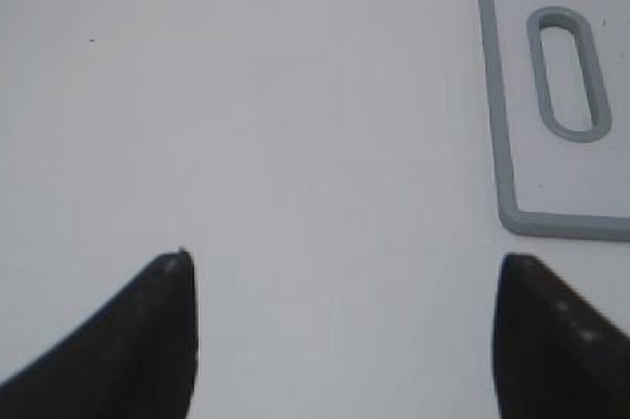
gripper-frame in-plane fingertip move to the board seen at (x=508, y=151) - Right by 9.4 centimeters and down by 8.9 centimeters.
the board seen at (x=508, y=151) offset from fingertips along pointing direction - 27.5 centimeters.
